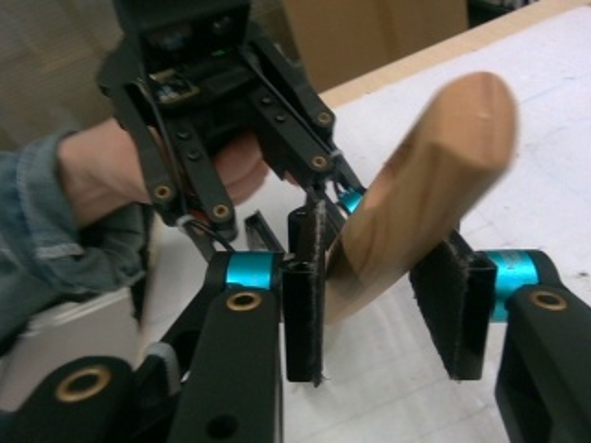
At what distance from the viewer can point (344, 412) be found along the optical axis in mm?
194

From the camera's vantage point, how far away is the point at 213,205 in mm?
148

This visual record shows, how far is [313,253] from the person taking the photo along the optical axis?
79 millimetres

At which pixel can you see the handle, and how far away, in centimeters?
(427, 185), 6.6 centimeters

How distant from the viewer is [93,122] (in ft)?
8.104

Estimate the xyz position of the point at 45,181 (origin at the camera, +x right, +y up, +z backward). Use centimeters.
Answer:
(-14.7, 2.3, -24.9)

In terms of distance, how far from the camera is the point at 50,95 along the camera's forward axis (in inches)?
92.24

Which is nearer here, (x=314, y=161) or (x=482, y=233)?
(x=314, y=161)

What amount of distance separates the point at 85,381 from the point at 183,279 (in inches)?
10.56

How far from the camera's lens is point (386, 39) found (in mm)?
1677

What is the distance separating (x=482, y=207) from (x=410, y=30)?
1.664 meters

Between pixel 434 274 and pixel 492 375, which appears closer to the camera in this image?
pixel 434 274

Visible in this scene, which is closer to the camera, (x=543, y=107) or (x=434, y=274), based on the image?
(x=434, y=274)

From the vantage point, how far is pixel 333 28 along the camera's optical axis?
5.352 feet

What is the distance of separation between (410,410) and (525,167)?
0.617 feet

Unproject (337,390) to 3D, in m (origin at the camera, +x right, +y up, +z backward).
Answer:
(0.021, -0.086, -0.203)

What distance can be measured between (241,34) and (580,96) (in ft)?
0.933

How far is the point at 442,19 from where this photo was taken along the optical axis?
65.06 inches
